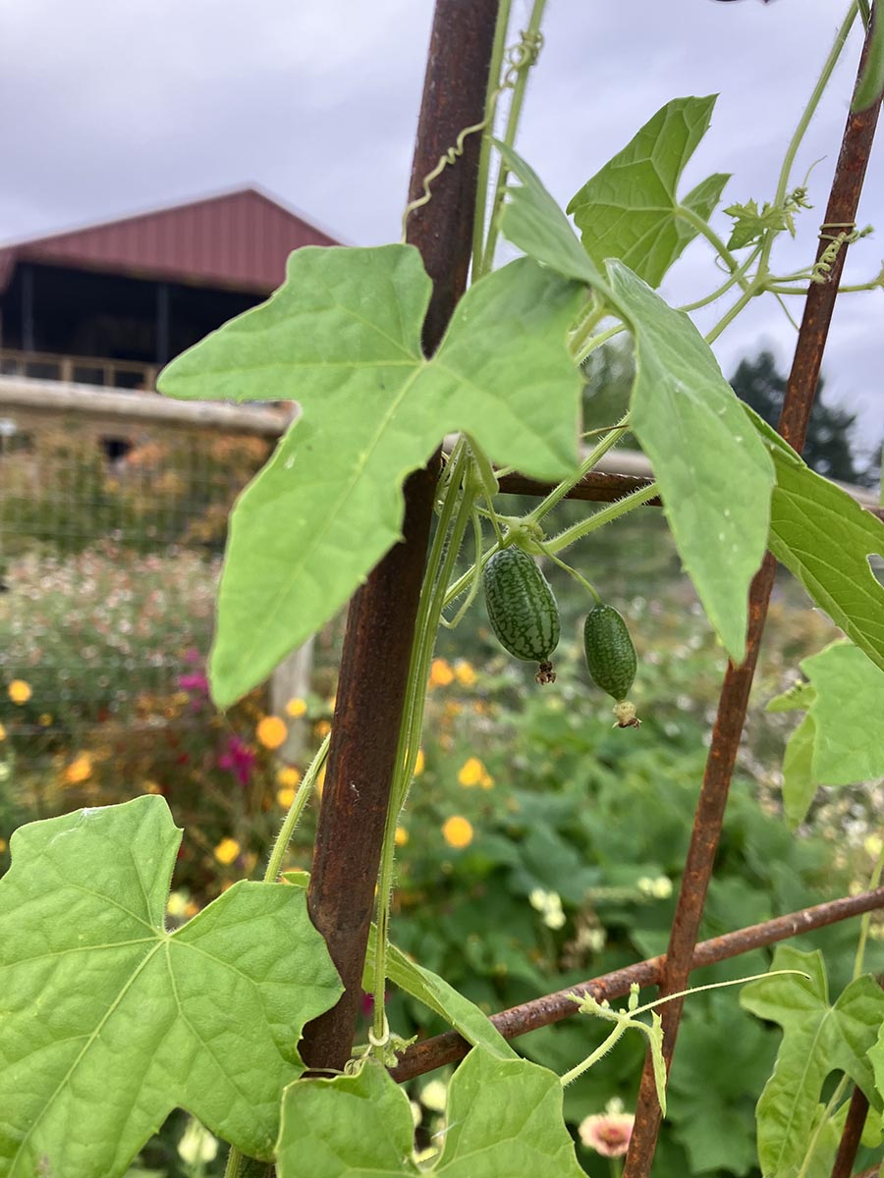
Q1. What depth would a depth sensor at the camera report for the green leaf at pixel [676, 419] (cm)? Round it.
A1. about 20 cm

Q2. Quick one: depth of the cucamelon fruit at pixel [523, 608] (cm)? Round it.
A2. about 25 cm

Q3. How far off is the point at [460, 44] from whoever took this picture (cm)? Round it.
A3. about 22 cm

